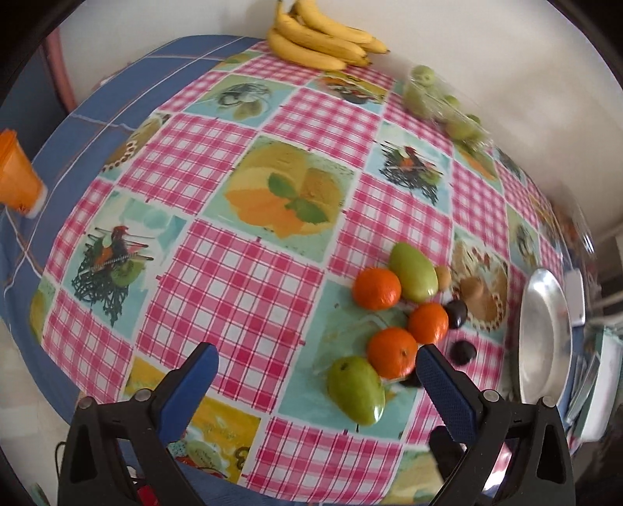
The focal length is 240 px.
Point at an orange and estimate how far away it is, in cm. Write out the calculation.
Pixel: (377, 289)
Endpoints: (352, 289), (401, 289)
Size in pixels = 401 - 352 = 49 px
Physical size ≈ 3.8 cm
Depth = focal length * physical size / size in pixels = 240 * 3.8 / 49 = 18.6 cm
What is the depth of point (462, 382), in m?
0.069
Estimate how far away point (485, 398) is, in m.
0.058
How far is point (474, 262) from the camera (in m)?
0.241
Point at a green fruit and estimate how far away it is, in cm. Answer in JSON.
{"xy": [353, 383], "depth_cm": 14.7}
